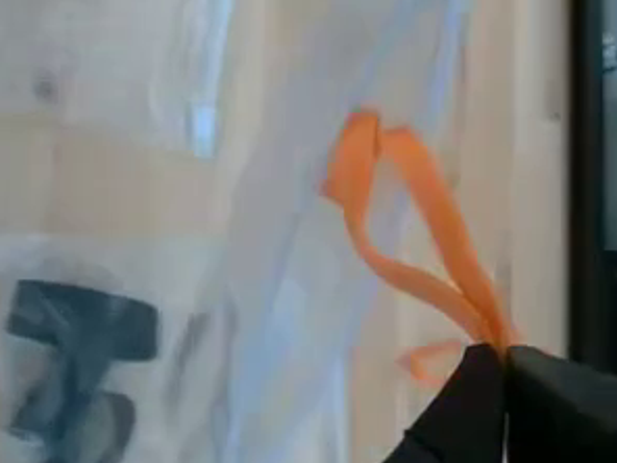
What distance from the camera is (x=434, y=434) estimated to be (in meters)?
0.07

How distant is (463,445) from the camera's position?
0.07 meters

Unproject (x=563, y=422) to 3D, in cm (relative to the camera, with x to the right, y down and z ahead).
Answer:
(2.9, 2.1, 7.1)

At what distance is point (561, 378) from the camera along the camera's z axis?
84mm

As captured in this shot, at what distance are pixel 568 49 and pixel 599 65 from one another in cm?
2.7

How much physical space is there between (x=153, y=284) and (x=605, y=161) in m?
0.31

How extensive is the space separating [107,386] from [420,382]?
165 millimetres

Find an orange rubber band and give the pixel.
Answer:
[409,222]

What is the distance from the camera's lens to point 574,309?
431 millimetres

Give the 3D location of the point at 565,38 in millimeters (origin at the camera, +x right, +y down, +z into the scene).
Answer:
(184, -139, 465)

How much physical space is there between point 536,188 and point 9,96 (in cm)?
30.4

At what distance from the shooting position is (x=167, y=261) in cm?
31.2

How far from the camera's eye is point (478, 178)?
408 millimetres

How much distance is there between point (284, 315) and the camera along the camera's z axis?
335 millimetres

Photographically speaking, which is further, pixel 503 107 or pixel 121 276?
pixel 503 107

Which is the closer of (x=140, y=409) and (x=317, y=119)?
(x=140, y=409)

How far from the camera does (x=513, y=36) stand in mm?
438
